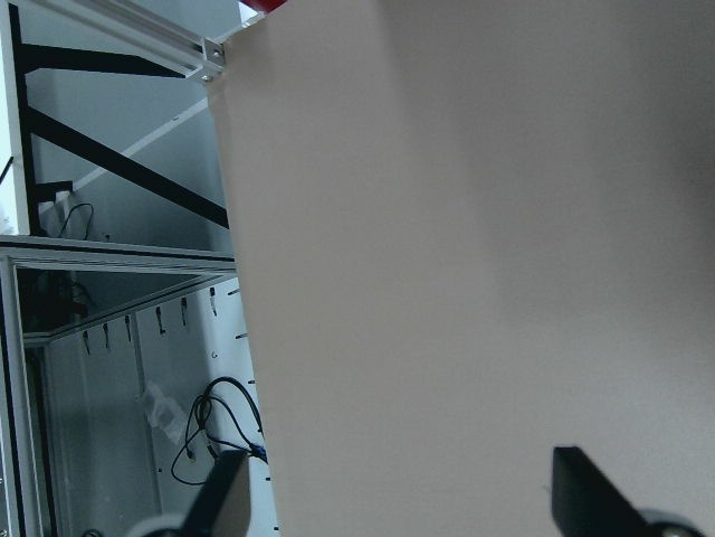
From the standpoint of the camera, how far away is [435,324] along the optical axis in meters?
0.413

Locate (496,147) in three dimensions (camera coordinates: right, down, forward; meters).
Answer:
(0.107, -0.096, 0.400)

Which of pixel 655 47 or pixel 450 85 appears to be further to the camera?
pixel 450 85

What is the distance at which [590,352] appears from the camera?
0.352 m

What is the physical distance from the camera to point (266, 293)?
50.6 cm

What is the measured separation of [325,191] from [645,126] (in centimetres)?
26.1

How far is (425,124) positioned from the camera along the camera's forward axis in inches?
17.12

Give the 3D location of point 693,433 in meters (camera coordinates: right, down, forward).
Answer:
(0.206, 0.099, 0.318)

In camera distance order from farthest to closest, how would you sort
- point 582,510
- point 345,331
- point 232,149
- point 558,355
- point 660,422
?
point 232,149 > point 345,331 > point 558,355 > point 660,422 > point 582,510

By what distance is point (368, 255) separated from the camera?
0.451 m

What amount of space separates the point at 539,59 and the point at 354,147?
16.7 centimetres

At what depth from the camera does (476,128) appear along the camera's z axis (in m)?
0.411

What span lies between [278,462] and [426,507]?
0.484ft

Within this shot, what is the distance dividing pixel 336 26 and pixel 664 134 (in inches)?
12.08

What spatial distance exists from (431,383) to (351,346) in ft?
0.261

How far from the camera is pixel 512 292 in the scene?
38.3 centimetres

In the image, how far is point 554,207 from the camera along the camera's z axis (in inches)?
14.70

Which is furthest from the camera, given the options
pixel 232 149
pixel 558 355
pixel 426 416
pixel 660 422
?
pixel 232 149

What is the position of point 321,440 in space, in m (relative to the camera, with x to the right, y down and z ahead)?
(-0.033, 0.149, 0.459)

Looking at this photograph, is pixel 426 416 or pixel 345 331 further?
pixel 345 331

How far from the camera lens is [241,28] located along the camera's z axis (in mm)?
570

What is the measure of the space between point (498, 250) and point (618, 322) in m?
0.096
